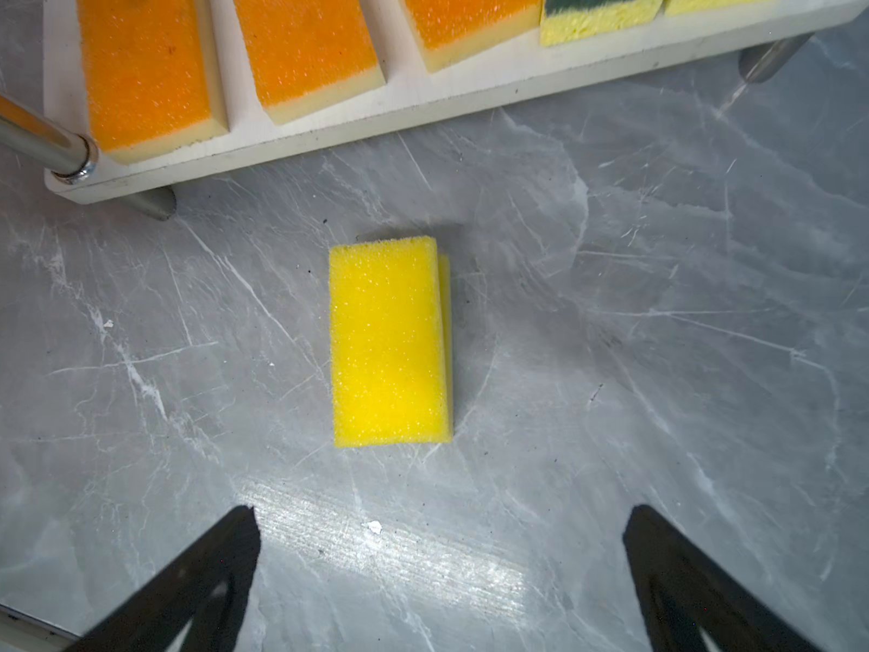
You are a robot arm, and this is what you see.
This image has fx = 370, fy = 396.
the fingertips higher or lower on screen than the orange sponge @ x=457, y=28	Lower
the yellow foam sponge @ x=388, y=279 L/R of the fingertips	Left
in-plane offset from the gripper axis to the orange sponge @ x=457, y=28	Right: 0.3 centimeters, up: 13.1 centimeters
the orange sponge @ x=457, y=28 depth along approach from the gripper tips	18.0 centimeters
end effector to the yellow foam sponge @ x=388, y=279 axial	14.5 centimeters
